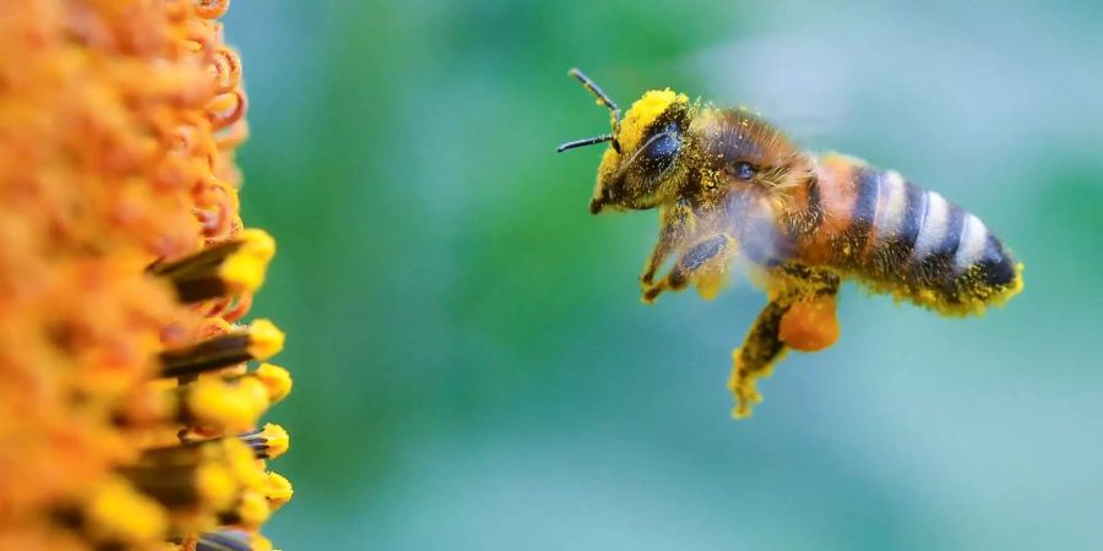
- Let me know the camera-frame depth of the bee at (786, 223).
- About 6cm from the camera.
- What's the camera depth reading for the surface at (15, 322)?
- Estimated at 4cm.
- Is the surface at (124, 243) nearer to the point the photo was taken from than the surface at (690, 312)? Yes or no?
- Yes.
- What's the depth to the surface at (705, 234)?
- It's 6cm away.
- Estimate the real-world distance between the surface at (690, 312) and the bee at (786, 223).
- Around 2cm, point to point.
